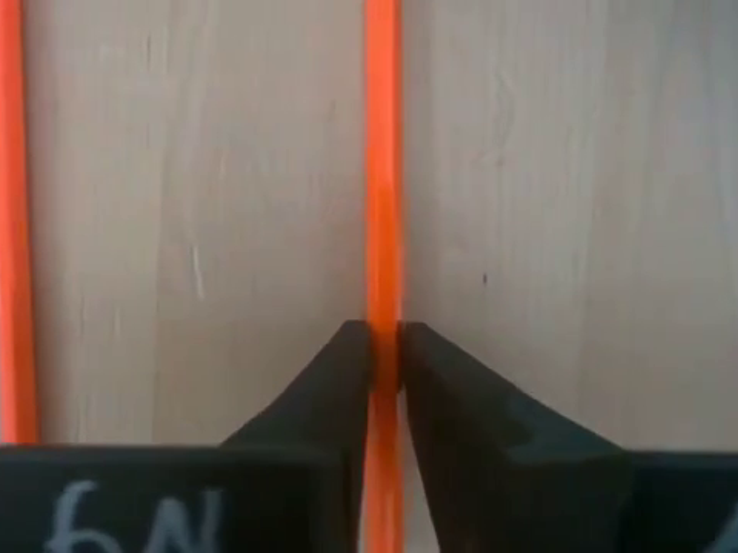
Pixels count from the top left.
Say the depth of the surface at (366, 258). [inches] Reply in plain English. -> The surface at (366, 258) has a depth from the camera of 4.1in.
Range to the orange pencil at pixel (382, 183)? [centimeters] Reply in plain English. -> Looking through the camera, the orange pencil at pixel (382, 183) is about 10.2cm away.
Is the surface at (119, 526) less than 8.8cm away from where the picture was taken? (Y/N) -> Y
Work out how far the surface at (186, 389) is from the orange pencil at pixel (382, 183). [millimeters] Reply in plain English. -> The actual distance between the surface at (186, 389) and the orange pencil at pixel (382, 183) is close to 61mm.
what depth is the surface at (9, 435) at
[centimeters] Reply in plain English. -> The range from the camera to the surface at (9, 435) is 9.6cm.
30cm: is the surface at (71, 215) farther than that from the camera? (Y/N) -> N
